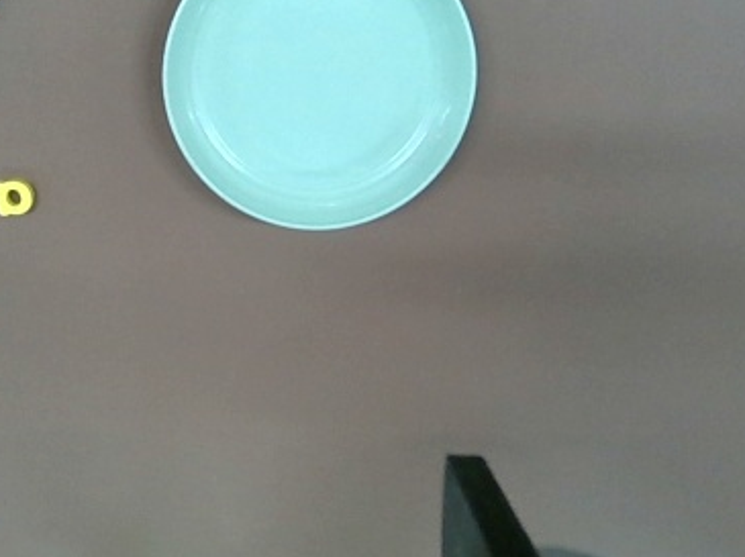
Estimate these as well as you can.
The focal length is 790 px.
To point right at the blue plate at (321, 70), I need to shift 48 mm right and 93 mm up.
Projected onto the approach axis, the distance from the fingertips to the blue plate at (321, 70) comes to 366 mm.
